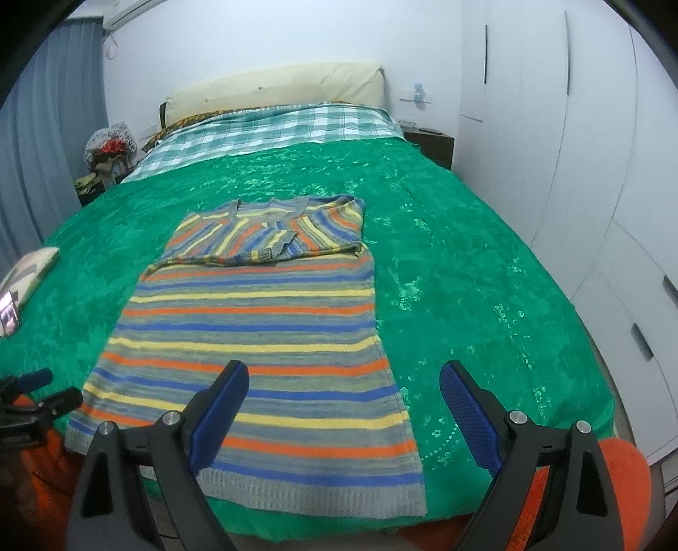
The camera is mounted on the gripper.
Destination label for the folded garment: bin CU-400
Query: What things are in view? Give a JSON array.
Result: ["bed", "green bedspread", "striped sweater", "checked sheet", "headboard", "white wardrobe", "curtain", "phone", "gripper jaws"]
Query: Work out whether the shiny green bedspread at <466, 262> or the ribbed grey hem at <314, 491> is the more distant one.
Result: shiny green bedspread
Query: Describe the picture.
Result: A striped knitted sweater lies partly folded on a green-covered bed in a bedroom with white wardrobes, with black and blue gripper jaws in the foreground.
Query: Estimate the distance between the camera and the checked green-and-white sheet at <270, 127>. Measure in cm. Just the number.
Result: 124.8
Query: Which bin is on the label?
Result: The label gives bin CU-400.
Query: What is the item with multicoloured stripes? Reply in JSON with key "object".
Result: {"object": "knitted sweater"}
